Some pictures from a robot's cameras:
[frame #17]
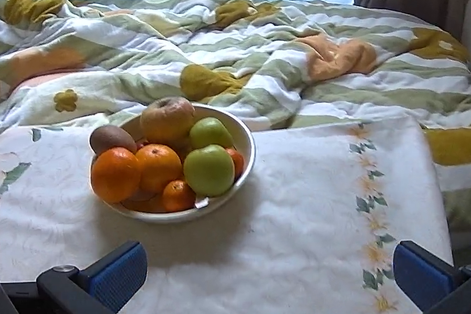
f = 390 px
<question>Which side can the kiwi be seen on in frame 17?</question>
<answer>left</answer>
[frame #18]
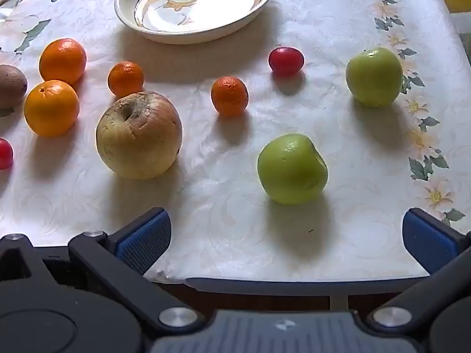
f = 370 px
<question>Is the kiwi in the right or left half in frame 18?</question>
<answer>left</answer>
